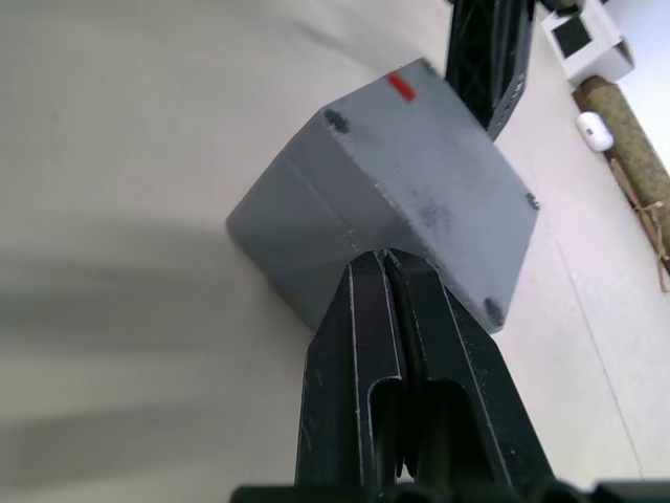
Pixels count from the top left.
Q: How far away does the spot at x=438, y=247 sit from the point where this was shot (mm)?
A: 99
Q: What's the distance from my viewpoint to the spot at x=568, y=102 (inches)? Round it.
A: 21
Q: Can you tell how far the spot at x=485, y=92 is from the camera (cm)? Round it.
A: 16
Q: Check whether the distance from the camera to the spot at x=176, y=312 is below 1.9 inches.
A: no
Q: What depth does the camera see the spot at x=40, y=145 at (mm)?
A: 94
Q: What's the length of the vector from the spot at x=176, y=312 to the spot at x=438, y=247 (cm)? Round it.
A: 6
